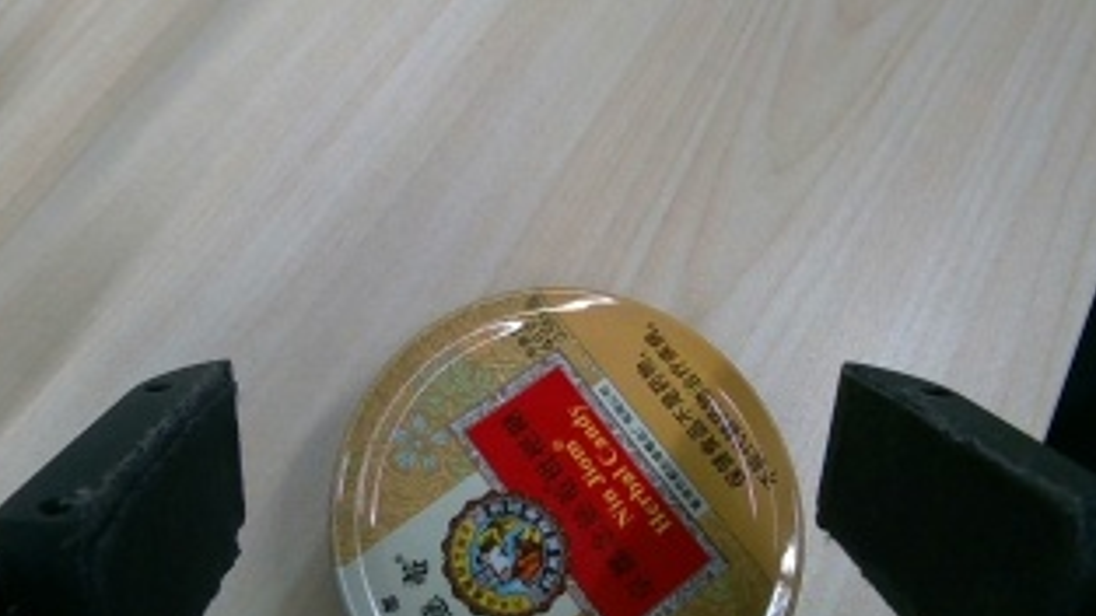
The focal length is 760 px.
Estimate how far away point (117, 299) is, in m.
0.142
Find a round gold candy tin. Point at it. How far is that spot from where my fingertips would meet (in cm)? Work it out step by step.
Where the fingertips would meet: at (530, 407), depth ≈ 11.4 cm
Round gold candy tin: at (565, 502), depth ≈ 11.1 cm
Forward = object depth - fingertip depth = 11.1 - 11.4 = -0.3 cm
Right of the fingertips ≈ 0.5 cm
Down from the fingertips ≈ 1.4 cm
Total distance = sqrt(forward^2 + right^2 + down^2) = sqrt((-0.3)^2 + 0.5^2 + 1.4^2) = 1.5 cm
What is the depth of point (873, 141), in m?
0.163
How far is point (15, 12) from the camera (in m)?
0.159
